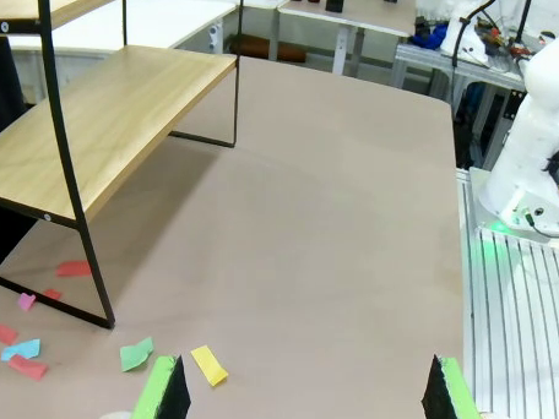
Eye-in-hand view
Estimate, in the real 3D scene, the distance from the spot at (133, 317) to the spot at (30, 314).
~5.2 inches
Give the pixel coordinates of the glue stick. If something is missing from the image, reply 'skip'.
skip
